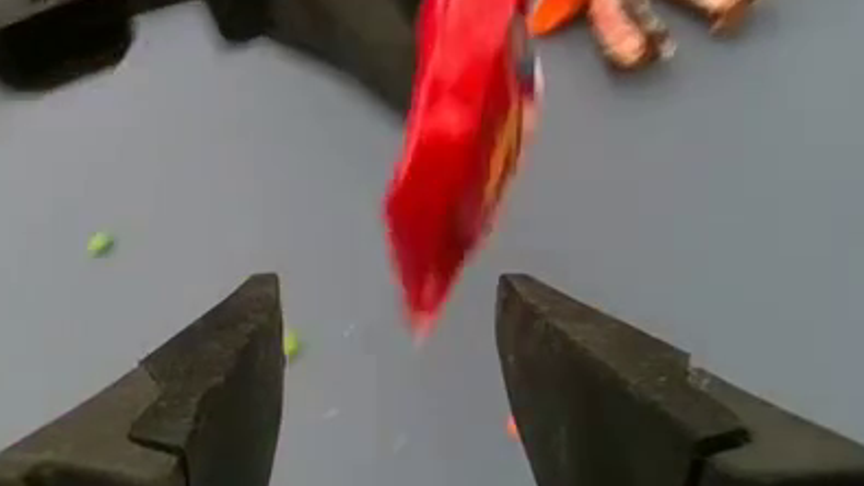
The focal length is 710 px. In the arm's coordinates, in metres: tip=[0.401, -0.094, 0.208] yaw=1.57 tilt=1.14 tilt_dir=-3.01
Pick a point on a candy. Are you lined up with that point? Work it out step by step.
Candy: pixel (466, 101)
Spot straight below the gripper: (395, 318)
Gap right in the image: about 0.017 m
Gap up in the image: about 0.015 m
Image right, in the arm's axes = (cos(yaw), sin(yaw)) = (cos(1.57), sin(1.57)) = (0.001, 1.000)
Image up, in the arm's axes = (-sin(yaw), cos(yaw)) = (-1.000, 0.001)
Move = gap right * image right + gap up * image up = 0.017 * (0.001, 1.000) + 0.015 * (-1.000, 0.001) = (-0.015, 0.017) m
Goal = tip + move = (0.401, -0.094) + (-0.015, 0.017) = (0.386, -0.077) m
Length of the move = sqrt((-0.015)^2 + 0.017^2) = 0.023 m
Lined up (within 0.02 m)? 0.023 >= 0.02, so no
